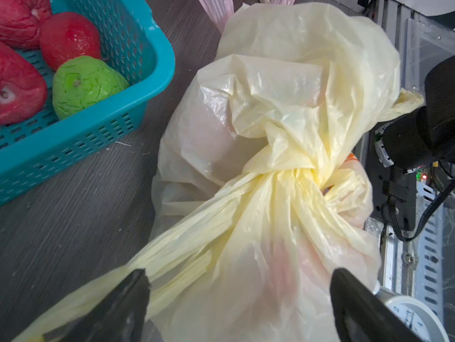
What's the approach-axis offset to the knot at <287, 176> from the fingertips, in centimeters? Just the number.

4.2

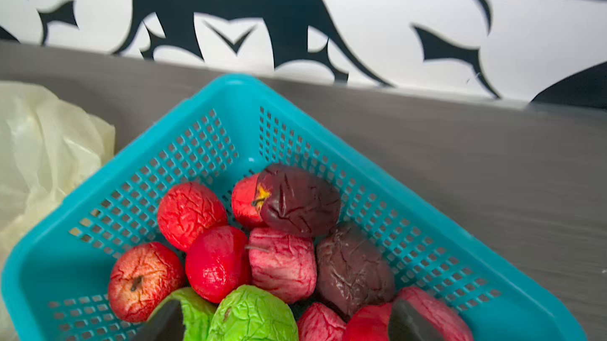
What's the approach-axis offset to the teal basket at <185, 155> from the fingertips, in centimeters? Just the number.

19.9

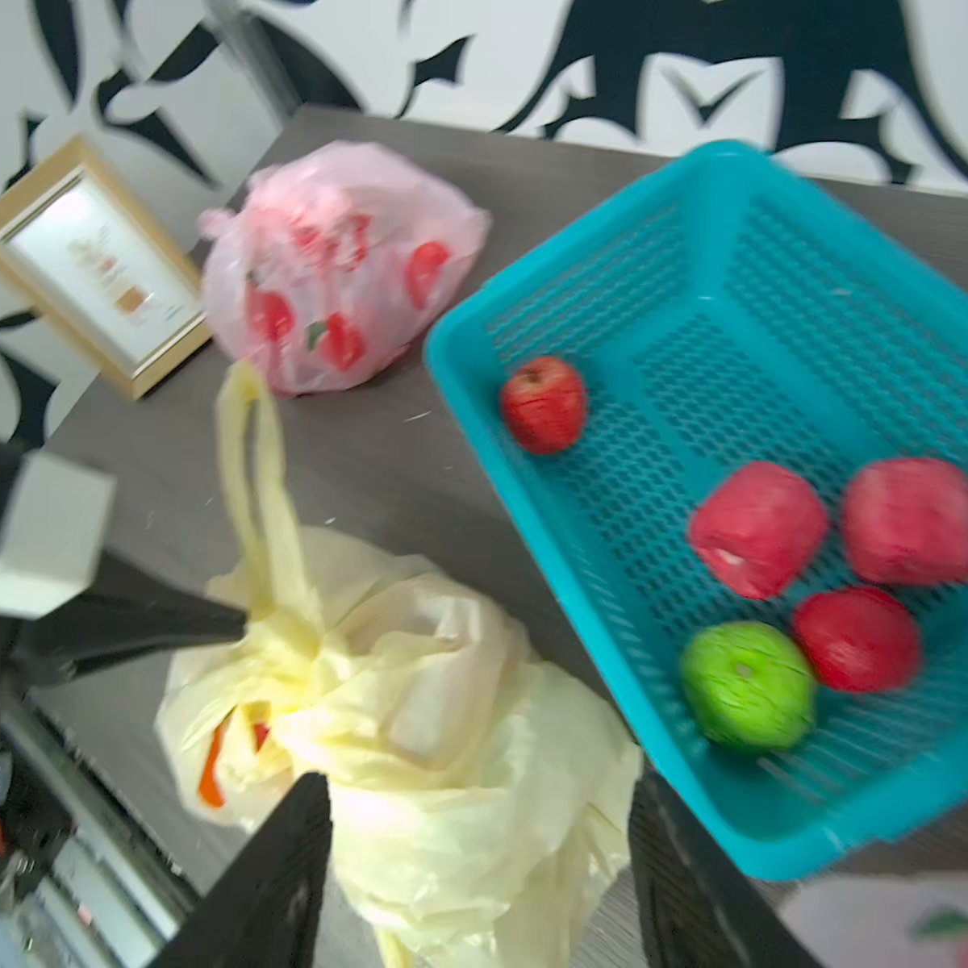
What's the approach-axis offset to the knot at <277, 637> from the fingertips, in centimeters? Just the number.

13.2

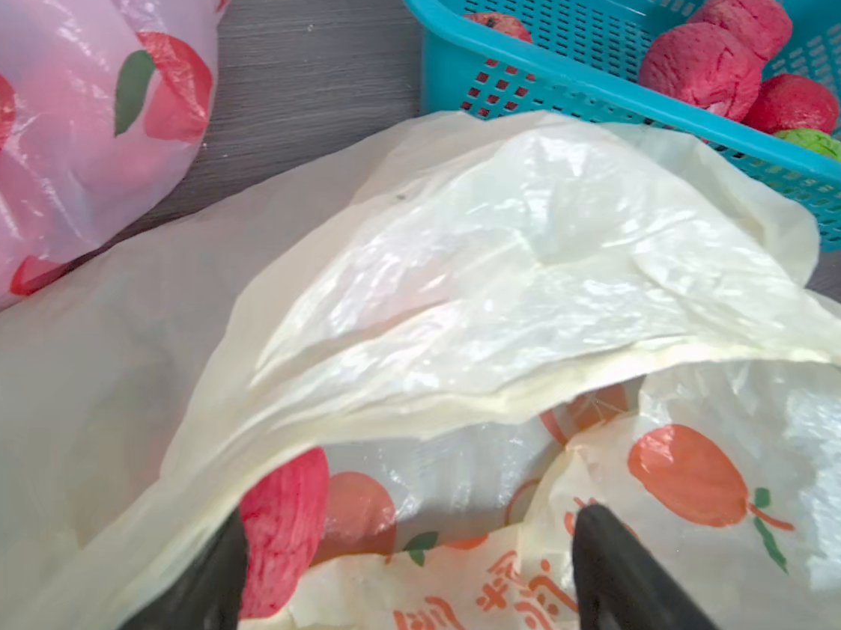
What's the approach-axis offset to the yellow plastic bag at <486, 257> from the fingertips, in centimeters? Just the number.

4.2

